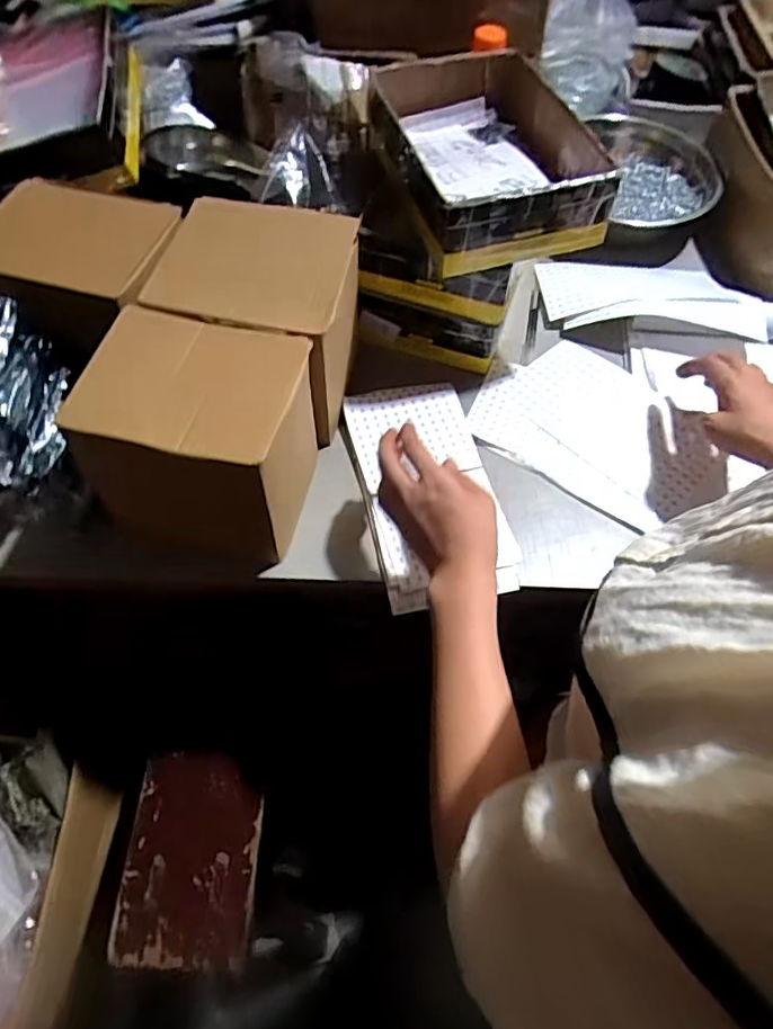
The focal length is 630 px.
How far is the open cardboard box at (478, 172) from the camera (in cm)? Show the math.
Opposite edges: (380, 164), (614, 164)
Physical size ≈ 24.5 cm
Size in pixels = 614 - 380 = 234 px
Depth = focal length * physical size / size in pixels = 630 * 24.5 / 234 = 66.0 cm
